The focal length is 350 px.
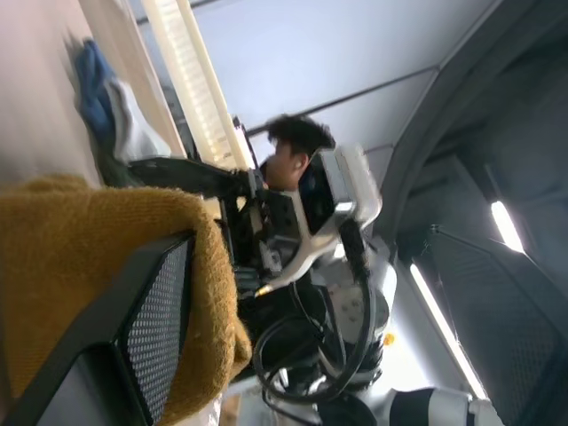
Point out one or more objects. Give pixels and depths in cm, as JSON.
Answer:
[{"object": "tan fabric", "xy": [80, 265], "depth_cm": 10.5}]

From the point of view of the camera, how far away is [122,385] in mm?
61

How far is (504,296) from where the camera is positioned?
2.69 inches

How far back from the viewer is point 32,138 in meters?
0.192

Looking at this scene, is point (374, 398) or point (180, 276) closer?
point (180, 276)

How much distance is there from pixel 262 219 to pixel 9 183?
0.425ft

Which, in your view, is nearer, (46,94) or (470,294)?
(470,294)

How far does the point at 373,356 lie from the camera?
321 millimetres

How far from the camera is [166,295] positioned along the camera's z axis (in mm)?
76

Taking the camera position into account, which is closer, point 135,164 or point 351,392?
point 135,164

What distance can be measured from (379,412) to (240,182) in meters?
0.280

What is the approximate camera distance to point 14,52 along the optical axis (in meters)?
0.207

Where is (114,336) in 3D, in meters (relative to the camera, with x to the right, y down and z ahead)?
(-0.029, 0.020, 0.057)

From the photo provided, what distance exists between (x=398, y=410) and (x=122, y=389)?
14.11 inches

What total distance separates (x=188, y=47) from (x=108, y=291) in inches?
15.52

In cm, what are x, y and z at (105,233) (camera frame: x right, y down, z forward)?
(-5.5, 0.6, 10.4)

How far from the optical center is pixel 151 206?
0.104 metres

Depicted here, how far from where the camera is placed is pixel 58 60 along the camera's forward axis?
0.261 m
